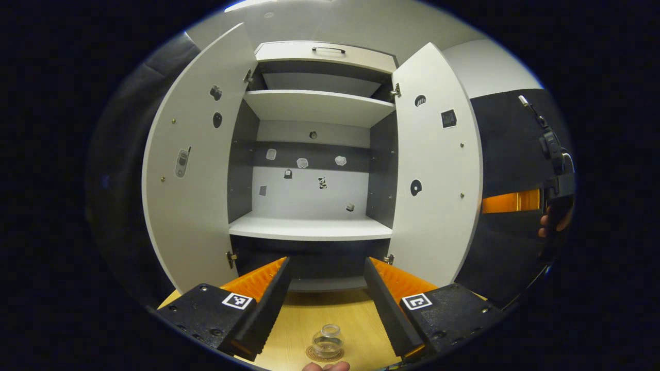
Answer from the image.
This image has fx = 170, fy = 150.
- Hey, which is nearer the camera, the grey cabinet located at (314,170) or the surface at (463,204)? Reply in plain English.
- Of the grey cabinet located at (314,170) and the surface at (463,204), nearest the camera position is the surface at (463,204).
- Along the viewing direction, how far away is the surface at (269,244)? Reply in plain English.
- The range from the camera to the surface at (269,244) is 0.608 meters.
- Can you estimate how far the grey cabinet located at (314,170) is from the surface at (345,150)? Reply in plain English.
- As the crow flies, the surface at (345,150) to the grey cabinet located at (314,170) is 0.161 meters.
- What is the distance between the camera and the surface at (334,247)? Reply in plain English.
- The depth at the surface at (334,247) is 0.650 meters.
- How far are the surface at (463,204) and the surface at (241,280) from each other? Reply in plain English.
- The vector from the surface at (463,204) to the surface at (241,280) has a length of 0.308 meters.
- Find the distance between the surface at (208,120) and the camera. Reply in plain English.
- From where the picture was taken, the surface at (208,120) is about 0.225 meters away.
